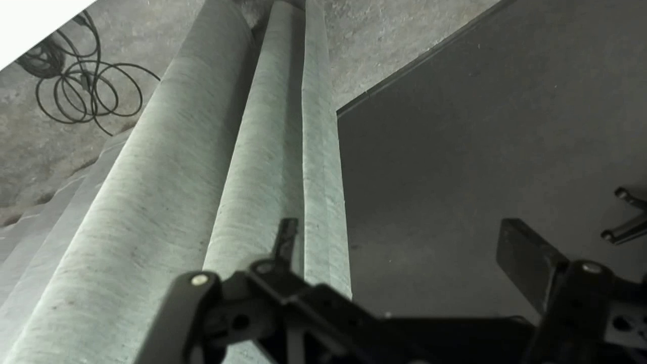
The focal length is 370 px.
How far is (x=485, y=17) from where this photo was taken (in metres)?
1.539

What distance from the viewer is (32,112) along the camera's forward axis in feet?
5.439

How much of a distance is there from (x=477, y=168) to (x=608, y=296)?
205.2 cm

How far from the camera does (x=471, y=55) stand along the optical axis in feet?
5.339

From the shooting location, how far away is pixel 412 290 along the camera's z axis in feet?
8.861

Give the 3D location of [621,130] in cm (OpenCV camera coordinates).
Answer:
(147.5, -25.9, 184.1)

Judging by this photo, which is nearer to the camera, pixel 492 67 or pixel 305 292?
pixel 305 292

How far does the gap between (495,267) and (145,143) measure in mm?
2529

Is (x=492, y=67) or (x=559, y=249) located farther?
(x=559, y=249)

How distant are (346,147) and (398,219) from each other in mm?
621

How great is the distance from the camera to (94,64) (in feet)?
5.024

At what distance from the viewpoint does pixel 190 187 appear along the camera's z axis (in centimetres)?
58.5

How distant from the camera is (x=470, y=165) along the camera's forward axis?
6.543ft

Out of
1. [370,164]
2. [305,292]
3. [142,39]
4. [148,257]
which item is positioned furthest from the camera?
[370,164]

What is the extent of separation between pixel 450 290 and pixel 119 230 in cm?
264.8

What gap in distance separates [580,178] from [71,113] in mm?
2574

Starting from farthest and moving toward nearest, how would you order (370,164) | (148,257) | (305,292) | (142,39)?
(370,164)
(142,39)
(148,257)
(305,292)

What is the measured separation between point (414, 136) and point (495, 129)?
400 millimetres

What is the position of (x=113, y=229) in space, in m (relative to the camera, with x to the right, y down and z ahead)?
(-0.256, 0.057, 0.452)

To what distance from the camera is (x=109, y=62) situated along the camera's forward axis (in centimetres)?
153.3

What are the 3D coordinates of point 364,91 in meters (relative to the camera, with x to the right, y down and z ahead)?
(0.185, -0.421, 1.711)

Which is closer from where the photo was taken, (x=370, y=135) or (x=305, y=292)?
(x=305, y=292)

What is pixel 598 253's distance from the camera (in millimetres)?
2428
